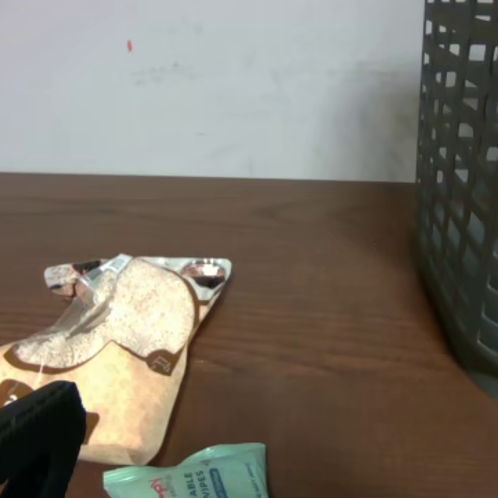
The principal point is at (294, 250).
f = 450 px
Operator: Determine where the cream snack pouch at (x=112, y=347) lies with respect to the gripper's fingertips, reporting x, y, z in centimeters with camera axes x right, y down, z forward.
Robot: (-12.6, 3.4, 21.5)
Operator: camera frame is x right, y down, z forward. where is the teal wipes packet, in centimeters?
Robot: (-3.6, 11.3, 22.7)
